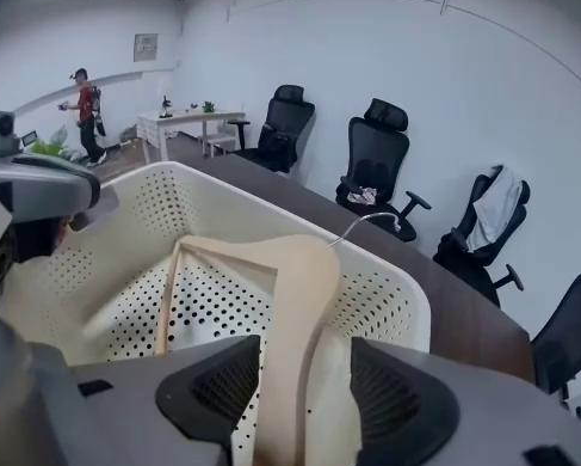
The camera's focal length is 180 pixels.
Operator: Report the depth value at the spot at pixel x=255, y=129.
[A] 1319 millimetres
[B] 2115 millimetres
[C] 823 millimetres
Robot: [B] 2115 millimetres
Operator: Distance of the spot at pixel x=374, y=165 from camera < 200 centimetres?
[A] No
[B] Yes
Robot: [B] Yes
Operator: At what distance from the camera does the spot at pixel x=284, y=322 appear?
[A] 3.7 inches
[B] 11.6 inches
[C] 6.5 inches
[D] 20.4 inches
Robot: [A] 3.7 inches
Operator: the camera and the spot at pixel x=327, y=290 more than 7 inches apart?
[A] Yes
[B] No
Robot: [B] No
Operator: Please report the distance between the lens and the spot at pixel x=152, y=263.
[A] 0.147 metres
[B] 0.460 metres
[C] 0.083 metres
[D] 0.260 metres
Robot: [D] 0.260 metres
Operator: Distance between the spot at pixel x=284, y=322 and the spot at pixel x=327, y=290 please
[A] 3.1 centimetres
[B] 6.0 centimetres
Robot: [A] 3.1 centimetres
